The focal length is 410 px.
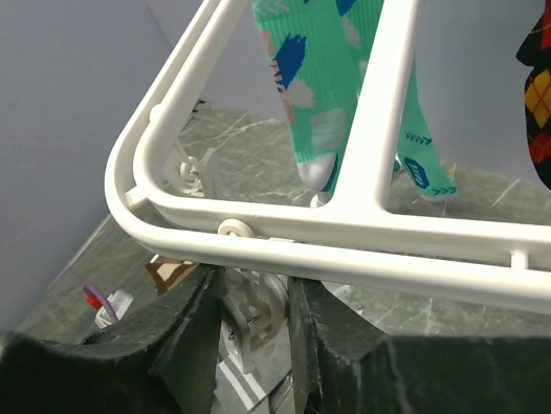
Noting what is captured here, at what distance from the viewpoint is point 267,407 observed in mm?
521

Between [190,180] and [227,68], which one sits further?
[227,68]

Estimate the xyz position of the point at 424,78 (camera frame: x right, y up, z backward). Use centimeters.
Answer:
(20.9, 18.0, -57.8)

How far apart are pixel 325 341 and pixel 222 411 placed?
0.521m

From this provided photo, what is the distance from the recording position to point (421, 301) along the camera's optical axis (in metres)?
0.552

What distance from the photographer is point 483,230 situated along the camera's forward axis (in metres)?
0.099

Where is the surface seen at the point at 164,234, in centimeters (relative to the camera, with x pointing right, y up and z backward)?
(-3.4, -0.8, -12.6)

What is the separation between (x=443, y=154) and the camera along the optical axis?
2.192ft

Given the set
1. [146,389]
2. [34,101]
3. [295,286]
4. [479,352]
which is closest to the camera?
[479,352]

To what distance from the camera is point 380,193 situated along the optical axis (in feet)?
0.396

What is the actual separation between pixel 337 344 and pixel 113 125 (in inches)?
32.09

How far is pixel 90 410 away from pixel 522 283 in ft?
0.291

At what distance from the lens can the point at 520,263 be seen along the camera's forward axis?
0.312 feet

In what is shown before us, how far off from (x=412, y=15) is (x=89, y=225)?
78.6 centimetres

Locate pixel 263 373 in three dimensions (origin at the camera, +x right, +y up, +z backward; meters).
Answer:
(-0.016, -0.223, -0.545)

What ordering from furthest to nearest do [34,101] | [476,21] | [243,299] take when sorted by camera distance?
[34,101] → [476,21] → [243,299]

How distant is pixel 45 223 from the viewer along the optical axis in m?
0.736

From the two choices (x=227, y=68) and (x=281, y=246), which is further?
(x=227, y=68)

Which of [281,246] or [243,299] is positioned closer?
[281,246]

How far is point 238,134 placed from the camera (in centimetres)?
82.8

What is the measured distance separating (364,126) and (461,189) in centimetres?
55.8

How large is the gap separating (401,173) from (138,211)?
59.4 centimetres

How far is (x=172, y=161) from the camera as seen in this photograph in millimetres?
165
